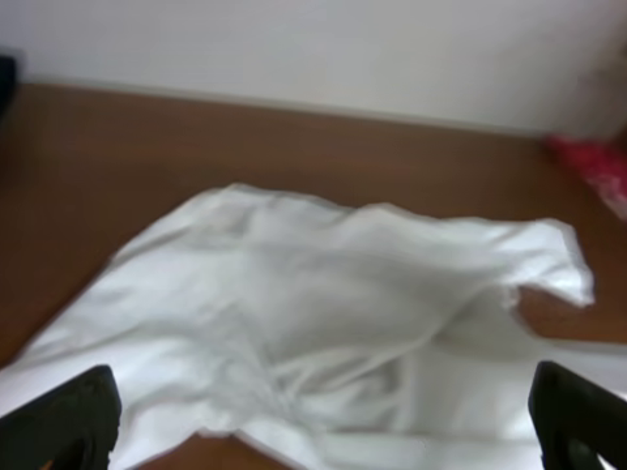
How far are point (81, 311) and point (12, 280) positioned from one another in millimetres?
65

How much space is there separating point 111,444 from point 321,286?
31.0 cm

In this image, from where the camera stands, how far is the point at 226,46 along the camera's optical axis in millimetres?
544

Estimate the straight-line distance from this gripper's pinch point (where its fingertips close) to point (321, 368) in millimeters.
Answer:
257

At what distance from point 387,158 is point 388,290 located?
24.9 cm

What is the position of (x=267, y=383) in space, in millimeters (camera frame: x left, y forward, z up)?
(35, 321, -112)

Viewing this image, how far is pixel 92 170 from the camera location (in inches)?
16.82

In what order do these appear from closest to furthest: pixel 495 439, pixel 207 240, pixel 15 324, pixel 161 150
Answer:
pixel 15 324 < pixel 495 439 < pixel 207 240 < pixel 161 150

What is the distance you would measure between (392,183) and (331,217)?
0.146 m

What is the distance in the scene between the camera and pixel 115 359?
292 mm

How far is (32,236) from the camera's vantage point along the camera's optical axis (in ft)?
1.168

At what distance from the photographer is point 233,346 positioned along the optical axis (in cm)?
33.6

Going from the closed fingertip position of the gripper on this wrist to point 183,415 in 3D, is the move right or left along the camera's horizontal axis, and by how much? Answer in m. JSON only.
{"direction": "left", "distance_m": 0.090}

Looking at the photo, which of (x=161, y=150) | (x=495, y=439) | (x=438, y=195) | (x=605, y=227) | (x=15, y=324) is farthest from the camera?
(x=605, y=227)

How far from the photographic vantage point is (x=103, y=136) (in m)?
0.468

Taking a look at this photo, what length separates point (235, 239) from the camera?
1.334 feet

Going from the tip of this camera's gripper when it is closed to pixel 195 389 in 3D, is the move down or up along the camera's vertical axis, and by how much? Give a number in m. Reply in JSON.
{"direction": "down", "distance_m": 0.076}

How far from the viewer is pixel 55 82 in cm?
51.1

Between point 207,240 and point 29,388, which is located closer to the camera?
point 29,388

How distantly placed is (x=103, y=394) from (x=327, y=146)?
0.516 m

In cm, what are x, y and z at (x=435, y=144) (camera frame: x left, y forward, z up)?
(-19.7, 67.6, 14.6)

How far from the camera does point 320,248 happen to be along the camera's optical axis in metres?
0.432

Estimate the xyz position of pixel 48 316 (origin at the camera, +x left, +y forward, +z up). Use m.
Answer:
(0.192, 0.313, -0.059)

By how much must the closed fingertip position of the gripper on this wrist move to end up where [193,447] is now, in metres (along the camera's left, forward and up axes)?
(0.080, 0.182, -0.104)

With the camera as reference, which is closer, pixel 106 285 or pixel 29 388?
pixel 29 388

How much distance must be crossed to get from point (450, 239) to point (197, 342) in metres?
0.298

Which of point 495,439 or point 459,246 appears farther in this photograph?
point 459,246
